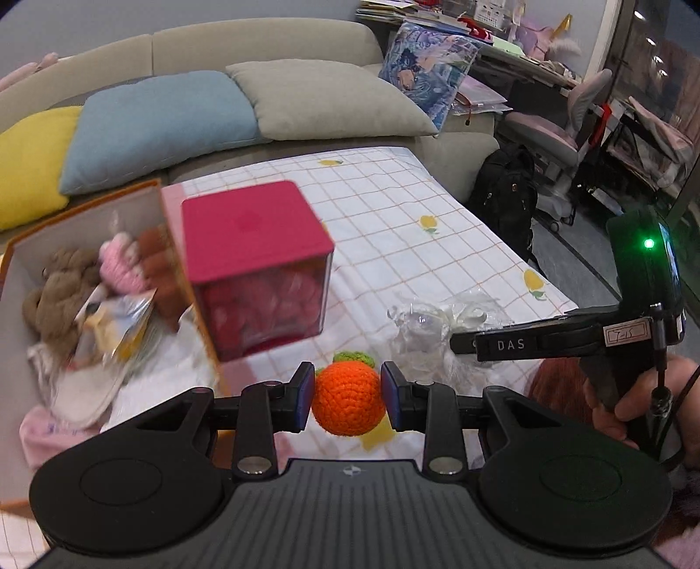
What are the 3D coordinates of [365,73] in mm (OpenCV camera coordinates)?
(39, -631, 787)

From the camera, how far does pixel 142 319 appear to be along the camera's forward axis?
0.252 metres

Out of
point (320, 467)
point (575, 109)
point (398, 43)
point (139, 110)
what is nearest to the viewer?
point (320, 467)

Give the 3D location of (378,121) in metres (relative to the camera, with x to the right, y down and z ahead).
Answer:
(0.060, -0.390, 0.668)

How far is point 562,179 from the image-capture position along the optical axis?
140.7 centimetres

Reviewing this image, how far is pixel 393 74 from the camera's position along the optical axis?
864 mm

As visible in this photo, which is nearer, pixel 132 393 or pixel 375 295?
pixel 132 393

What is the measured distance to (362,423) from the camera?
129 millimetres

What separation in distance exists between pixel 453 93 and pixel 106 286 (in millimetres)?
951

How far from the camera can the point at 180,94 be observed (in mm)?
541

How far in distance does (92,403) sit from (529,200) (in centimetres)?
120.6

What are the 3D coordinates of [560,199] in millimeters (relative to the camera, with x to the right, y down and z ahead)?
(1072, -479, 1383)

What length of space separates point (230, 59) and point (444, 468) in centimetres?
135.8

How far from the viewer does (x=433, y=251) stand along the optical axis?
1.536ft

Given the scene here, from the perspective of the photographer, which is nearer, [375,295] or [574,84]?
[375,295]

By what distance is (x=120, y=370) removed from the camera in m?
0.238

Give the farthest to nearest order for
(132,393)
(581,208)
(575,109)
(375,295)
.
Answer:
(581,208)
(575,109)
(375,295)
(132,393)

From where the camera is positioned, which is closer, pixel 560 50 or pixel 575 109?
pixel 575 109

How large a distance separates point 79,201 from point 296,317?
516 mm

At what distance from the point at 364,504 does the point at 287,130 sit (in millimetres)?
655

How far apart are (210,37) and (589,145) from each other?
1.732 metres

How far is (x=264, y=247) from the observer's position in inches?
9.85

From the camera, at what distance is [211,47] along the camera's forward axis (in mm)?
879
